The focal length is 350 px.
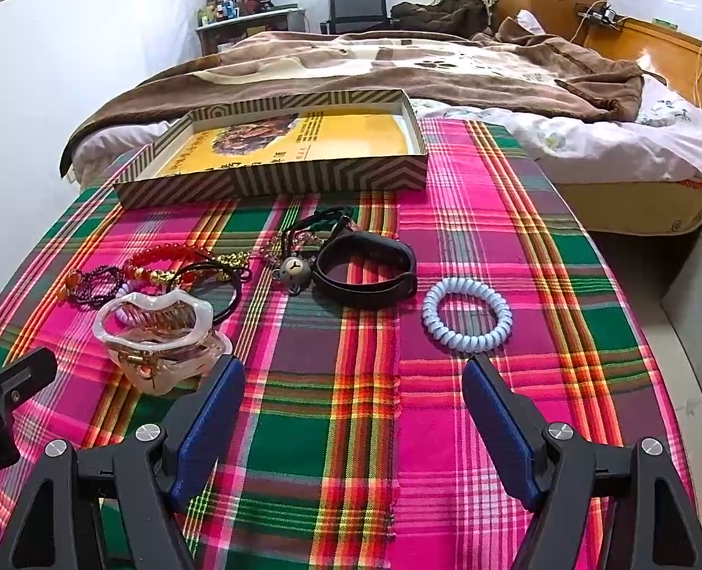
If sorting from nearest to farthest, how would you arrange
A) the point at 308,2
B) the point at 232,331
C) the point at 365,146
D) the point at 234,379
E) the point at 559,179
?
1. the point at 234,379
2. the point at 232,331
3. the point at 365,146
4. the point at 559,179
5. the point at 308,2

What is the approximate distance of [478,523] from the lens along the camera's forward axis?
0.12 metres

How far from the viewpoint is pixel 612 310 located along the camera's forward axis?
0.629ft

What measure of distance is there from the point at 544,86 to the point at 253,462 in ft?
3.76

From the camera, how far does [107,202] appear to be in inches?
13.58

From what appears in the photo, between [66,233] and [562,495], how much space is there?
0.47m

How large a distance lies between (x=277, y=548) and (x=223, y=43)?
2.88 metres

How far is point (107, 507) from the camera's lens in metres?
0.12

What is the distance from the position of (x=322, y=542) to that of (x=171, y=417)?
9.3 cm

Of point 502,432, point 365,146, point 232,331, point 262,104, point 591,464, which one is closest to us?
point 591,464

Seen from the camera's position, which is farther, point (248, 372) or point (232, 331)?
point (232, 331)

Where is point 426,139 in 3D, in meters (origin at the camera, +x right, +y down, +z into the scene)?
(0.090, -0.172, 0.384)

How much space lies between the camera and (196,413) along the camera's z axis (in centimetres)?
8.0

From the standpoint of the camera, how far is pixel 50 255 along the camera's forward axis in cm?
28.0

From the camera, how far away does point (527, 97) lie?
2.345 feet

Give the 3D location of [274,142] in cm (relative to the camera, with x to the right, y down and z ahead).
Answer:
(-9.4, -17.3, 39.4)

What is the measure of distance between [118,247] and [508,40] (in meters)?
2.02

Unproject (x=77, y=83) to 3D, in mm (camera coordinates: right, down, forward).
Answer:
(-1279, -920, 1043)

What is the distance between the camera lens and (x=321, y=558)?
0.376 feet

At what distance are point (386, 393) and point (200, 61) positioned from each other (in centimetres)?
119.6

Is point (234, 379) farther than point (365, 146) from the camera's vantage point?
No

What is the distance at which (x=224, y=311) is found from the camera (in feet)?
0.70
